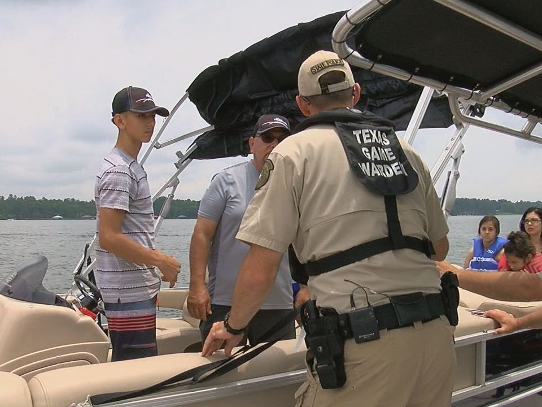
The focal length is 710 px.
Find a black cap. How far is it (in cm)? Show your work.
Location: (136, 102)
Edges: (112, 99), (169, 112)
Size in the image = √((169 − 112)² + (112 − 99)²) = 58 px
Real size ≈ 24.1 cm
Distance = focal length × real size / size in the image = 710 × 24.1 / 58 = 295.0 cm
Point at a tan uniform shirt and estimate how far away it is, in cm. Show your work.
Location: (341, 219)
Edges: (262, 174), (438, 277)
Size in the image = √((438 − 262)² + (277 − 174)²) = 204 px
Real size ≈ 62.9 cm
Distance = focal length × real size / size in the image = 710 × 62.9 / 204 = 218.9 cm
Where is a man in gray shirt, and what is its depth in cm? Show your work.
Location: (130, 232)
Edges: (130, 86), (131, 358)
Size in the image = √((131 − 130)² + (358 − 86)²) = 272 px
Real size ≈ 107.7 cm
Distance = focal length × real size / size in the image = 710 × 107.7 / 272 = 281.1 cm
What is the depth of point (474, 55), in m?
2.434
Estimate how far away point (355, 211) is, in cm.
215.0
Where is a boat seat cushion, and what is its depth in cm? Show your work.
Location: (152, 372)
Edges: (30, 388), (304, 355)
Size in the image = √((304 − 30)² + (388 − 355)²) = 276 px
Real size ≈ 90.1 cm
Distance = focal length × real size / size in the image = 710 × 90.1 / 276 = 231.8 cm
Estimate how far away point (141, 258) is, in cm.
274.3
